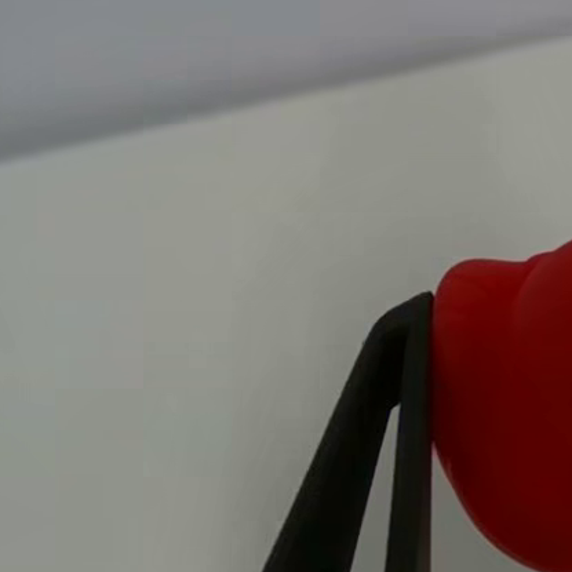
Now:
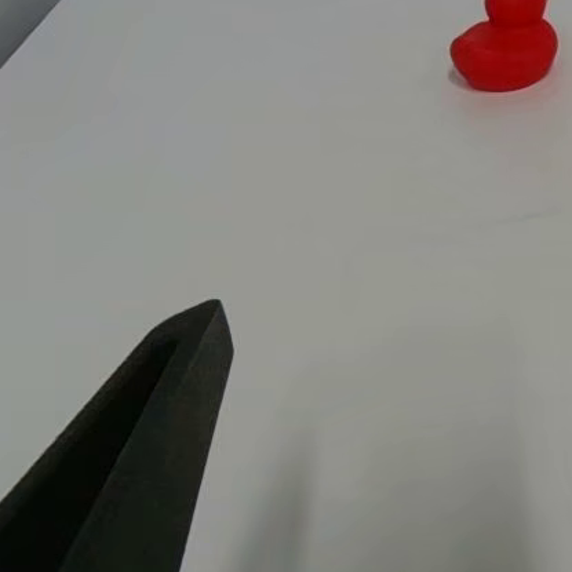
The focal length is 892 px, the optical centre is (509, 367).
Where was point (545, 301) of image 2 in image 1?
out of view
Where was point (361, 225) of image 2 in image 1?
out of view
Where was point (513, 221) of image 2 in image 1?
out of view
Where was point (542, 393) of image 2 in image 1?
out of view
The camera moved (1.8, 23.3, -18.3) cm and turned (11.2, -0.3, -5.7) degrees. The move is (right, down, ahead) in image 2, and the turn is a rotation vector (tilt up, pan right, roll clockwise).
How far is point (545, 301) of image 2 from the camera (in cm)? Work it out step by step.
In image 1: out of view, so can't triangulate
Depth ≈ 28.5 cm
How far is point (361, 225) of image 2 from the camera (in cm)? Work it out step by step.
In image 1: out of view, so can't triangulate
Depth ≈ 32.7 cm
